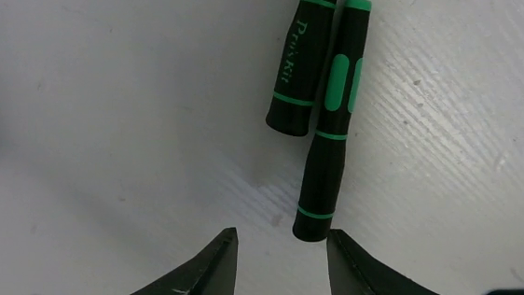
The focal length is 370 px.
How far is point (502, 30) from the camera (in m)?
0.134
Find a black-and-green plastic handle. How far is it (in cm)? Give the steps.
Pixel: (310, 33)
Edge pixels: (287, 36), (328, 46)
Span in the image = √((328 - 287)² + (46 - 36)²) = 42 px
True span ≈ 1.5 cm
Depth = focal length · true span / span in the image = 370 · 1.5 / 42 = 13.2 cm
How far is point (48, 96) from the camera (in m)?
0.161
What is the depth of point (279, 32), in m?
0.141
